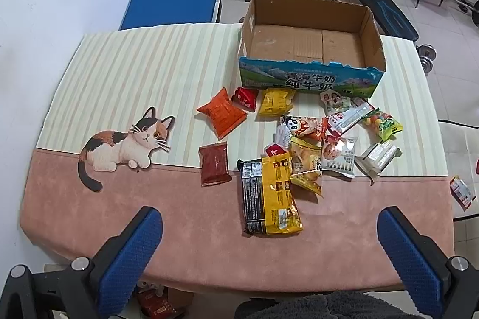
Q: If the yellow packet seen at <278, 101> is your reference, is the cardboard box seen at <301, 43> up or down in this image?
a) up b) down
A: a
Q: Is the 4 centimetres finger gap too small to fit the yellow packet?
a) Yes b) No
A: a
